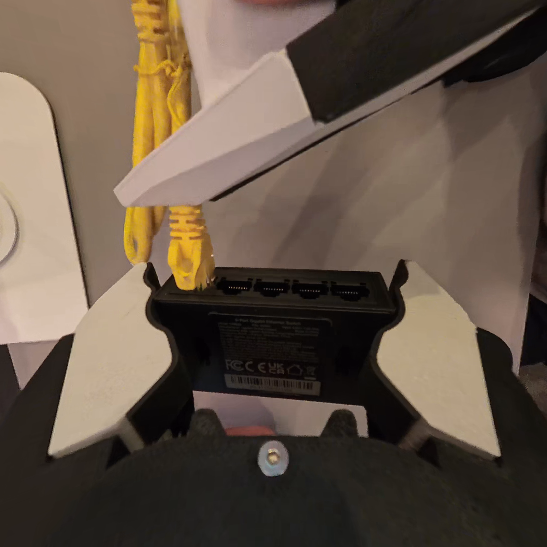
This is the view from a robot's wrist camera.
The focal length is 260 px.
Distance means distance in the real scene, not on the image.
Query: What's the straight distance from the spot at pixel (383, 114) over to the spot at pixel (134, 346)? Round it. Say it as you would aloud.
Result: Twelve inches.
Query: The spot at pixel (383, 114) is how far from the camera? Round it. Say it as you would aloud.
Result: Ten inches.
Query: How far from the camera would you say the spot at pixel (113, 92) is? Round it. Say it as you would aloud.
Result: Nine inches.
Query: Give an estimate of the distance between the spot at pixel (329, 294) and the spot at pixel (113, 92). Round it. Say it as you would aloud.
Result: Ten inches.
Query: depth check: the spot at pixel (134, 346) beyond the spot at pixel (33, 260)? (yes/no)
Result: No.
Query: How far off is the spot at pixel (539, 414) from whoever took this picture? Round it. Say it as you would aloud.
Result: Two inches.
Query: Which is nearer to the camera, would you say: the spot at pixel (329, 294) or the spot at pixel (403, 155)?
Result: The spot at pixel (329, 294).
